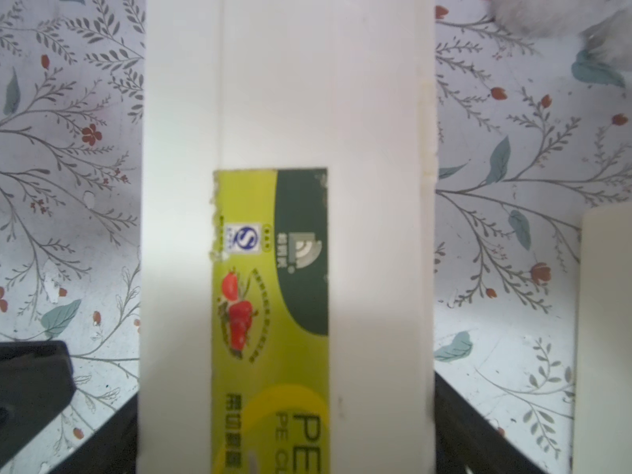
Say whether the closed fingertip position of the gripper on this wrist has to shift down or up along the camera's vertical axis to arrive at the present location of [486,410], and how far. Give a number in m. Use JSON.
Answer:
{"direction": "down", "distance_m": 0.047}

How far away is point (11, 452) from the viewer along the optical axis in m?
0.060

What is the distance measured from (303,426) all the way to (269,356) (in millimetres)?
22

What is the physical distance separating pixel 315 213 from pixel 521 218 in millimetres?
159

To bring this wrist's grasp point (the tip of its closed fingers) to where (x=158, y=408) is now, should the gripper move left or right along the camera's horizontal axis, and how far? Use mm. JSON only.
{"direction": "left", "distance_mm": 34}

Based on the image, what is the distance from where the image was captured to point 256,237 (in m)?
0.068

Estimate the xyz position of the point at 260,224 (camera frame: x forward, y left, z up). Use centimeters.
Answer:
(6.8, 1.5, 0.3)

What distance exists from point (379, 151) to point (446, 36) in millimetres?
155

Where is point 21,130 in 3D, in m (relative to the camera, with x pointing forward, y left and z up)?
(0.173, 0.212, 0.071)

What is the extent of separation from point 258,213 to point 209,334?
0.105 ft

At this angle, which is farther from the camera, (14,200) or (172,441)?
(14,200)

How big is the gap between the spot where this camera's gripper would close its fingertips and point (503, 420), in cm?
14.6

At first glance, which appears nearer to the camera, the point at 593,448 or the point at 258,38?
the point at 258,38

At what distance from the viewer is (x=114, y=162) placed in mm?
173

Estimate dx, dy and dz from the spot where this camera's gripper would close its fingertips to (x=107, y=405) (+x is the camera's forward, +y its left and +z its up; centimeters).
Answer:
(7.2, 13.2, -5.6)

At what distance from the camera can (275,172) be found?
0.226 ft

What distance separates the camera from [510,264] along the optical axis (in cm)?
17.0

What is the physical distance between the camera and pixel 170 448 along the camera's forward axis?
0.220ft

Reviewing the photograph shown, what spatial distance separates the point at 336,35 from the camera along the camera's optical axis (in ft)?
0.245

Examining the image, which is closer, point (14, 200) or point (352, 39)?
point (352, 39)

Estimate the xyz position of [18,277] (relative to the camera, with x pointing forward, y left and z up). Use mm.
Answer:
(170, 208, -27)

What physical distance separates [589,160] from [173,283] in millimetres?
233

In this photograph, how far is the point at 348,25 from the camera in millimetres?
75

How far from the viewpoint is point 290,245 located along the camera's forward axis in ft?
0.228

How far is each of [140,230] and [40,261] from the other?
0.246 ft
